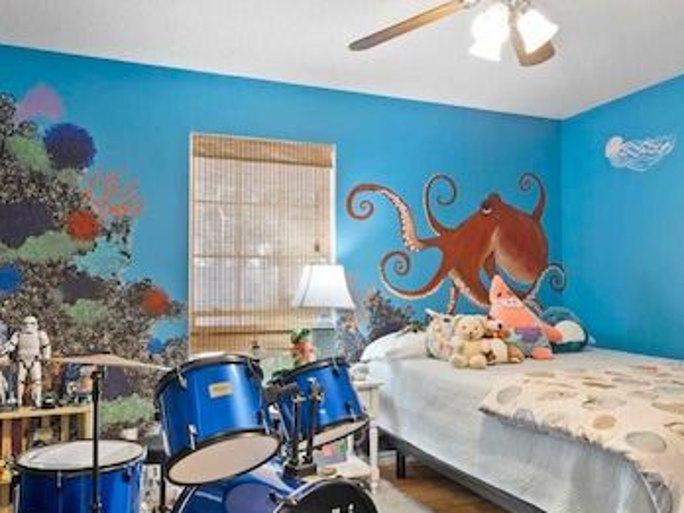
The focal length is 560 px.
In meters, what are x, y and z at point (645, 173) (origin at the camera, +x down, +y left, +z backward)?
(-0.54, -2.03, -3.83)

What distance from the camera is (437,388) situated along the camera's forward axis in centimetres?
292

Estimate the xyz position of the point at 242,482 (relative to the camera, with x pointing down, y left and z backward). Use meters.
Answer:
(0.68, 0.30, -1.62)

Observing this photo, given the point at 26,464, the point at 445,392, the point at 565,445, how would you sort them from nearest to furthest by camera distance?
the point at 26,464
the point at 565,445
the point at 445,392

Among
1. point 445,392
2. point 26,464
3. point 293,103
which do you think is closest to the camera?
point 26,464

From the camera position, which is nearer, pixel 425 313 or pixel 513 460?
pixel 513 460

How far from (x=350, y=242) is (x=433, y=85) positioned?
1148 millimetres

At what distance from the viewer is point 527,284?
430cm

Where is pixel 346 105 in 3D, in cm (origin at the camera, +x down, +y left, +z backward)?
(-101, -3, -381)

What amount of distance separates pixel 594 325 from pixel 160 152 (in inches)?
130

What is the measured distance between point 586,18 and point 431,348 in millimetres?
1917

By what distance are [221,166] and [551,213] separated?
2621 millimetres

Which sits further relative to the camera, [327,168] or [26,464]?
[327,168]

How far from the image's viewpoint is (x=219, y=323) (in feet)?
11.1

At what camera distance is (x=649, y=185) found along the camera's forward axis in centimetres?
380

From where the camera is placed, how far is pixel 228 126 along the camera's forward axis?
11.4ft

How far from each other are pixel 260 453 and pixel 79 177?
2123 millimetres

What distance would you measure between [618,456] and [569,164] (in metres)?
3.12

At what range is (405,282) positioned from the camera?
12.9 ft

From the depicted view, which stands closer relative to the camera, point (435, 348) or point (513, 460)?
point (513, 460)

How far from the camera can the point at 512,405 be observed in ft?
7.55

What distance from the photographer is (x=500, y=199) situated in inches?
168

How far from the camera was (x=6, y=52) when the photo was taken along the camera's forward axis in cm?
301
